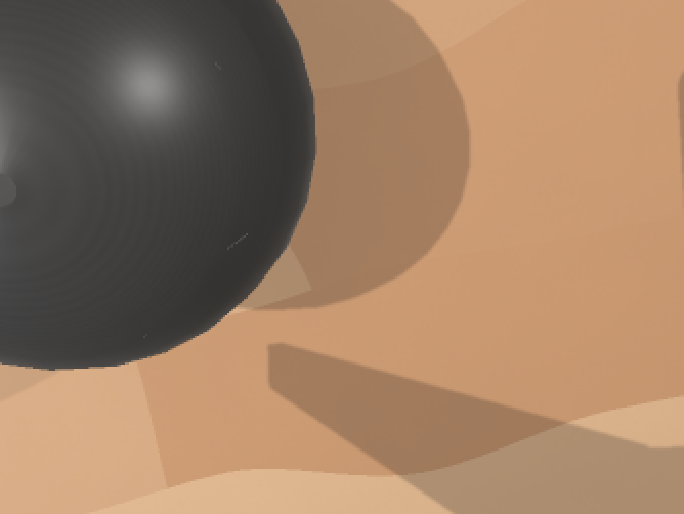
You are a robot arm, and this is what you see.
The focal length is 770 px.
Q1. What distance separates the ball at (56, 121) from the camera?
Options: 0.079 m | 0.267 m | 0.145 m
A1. 0.079 m

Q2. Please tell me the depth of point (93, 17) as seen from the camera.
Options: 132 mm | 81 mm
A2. 81 mm

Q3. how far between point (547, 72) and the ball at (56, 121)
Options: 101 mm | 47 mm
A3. 101 mm

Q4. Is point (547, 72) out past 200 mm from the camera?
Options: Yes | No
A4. No

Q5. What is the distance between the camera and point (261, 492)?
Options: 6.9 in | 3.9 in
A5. 6.9 in

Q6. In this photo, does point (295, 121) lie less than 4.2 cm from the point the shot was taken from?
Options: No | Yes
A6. No

